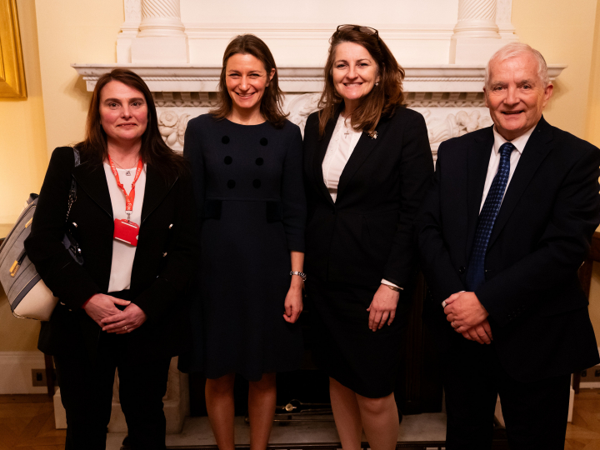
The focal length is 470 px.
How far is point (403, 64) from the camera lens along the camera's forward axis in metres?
2.42

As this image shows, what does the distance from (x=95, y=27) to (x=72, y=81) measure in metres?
0.31

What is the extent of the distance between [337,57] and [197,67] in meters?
0.86

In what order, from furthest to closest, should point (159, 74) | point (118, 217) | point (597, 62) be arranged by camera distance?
point (597, 62) → point (159, 74) → point (118, 217)

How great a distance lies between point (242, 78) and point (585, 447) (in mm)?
2591

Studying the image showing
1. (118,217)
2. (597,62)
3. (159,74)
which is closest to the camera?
(118,217)

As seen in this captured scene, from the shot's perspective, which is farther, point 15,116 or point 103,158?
point 15,116

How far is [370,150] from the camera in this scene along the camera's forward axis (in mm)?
1764

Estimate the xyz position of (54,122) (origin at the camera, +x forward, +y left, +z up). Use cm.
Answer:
(257, 135, 57)

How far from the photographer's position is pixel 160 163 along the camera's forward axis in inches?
68.8

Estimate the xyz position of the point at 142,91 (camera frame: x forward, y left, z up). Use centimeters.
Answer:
(172, 58, 49)

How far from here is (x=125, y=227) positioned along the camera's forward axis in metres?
1.65

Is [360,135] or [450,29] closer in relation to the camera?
[360,135]

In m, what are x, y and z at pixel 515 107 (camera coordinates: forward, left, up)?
(1.45, -0.67, 0.37)

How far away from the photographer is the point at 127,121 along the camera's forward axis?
168 centimetres

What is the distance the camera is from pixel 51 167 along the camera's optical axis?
1630 millimetres

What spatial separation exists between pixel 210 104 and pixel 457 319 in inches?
66.1

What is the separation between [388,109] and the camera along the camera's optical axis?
1.80m

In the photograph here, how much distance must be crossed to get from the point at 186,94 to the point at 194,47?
0.38 m

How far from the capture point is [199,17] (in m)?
2.63

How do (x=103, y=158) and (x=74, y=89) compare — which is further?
(x=74, y=89)

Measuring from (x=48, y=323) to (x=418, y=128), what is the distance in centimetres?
155

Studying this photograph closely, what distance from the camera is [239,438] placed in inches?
101
